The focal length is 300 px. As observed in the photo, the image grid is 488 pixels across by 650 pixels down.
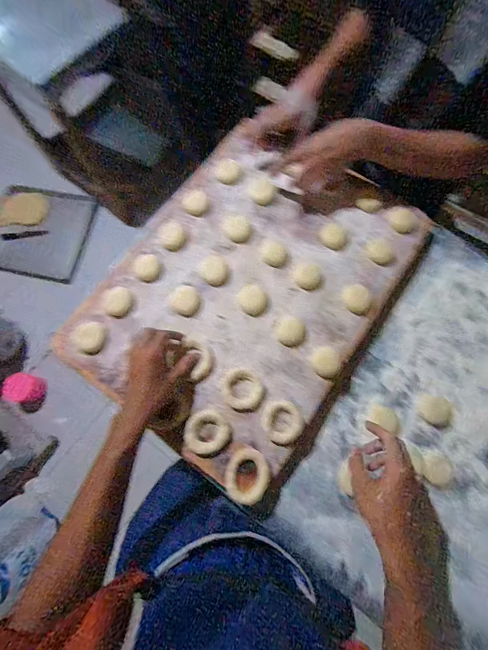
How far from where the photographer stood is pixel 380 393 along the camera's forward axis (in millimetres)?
508

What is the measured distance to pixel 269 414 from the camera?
0.465 m

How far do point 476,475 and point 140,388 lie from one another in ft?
1.758

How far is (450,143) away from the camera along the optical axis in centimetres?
50.4

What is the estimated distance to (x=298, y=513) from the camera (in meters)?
0.457

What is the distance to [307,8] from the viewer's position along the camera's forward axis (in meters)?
0.491

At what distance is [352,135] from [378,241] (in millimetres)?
185

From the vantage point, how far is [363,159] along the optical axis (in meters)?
0.534

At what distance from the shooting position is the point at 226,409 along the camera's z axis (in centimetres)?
46.5

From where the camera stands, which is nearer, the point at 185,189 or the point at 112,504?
the point at 112,504

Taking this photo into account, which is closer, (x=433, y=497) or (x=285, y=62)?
(x=433, y=497)

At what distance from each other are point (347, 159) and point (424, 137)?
4.92 inches

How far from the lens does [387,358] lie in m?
0.523

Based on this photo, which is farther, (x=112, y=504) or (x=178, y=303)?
(x=178, y=303)

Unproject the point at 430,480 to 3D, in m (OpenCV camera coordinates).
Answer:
(0.292, 0.245, 0.468)

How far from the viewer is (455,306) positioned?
54.8 centimetres

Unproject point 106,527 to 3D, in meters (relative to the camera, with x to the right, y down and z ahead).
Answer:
(-0.167, 0.247, 0.364)

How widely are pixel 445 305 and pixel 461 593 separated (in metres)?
0.452

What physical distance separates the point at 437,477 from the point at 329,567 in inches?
8.50

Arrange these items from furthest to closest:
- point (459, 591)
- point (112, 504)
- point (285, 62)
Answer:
point (285, 62)
point (459, 591)
point (112, 504)

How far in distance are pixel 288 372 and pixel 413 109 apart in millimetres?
508

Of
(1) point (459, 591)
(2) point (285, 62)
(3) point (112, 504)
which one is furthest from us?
(2) point (285, 62)

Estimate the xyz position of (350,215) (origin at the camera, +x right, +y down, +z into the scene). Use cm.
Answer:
(19.7, -20.3, 55.3)
